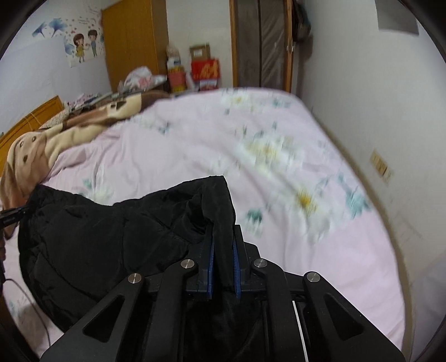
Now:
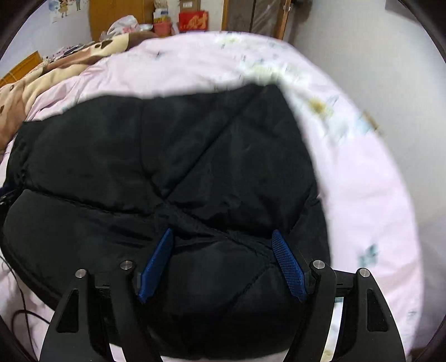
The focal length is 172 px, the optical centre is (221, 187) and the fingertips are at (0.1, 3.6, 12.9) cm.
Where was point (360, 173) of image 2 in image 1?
[335, 266]
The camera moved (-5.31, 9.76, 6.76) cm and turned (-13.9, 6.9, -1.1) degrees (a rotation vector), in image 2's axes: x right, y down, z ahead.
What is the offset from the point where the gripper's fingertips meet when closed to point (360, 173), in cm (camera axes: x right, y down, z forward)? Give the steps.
Same point in image 1: (335, 266)
Lens distortion: too large to triangulate
Depth by eye ≈ 19.5 cm
Right of the camera ≈ 20.9 cm
Down from the camera ≈ -2.2 cm
Offset = (right, down, depth) - fingertips = (20.9, -2.2, 19.5) - (0.1, 3.6, 12.9) = (20.8, -5.8, 6.6) cm
Between the fingers? no
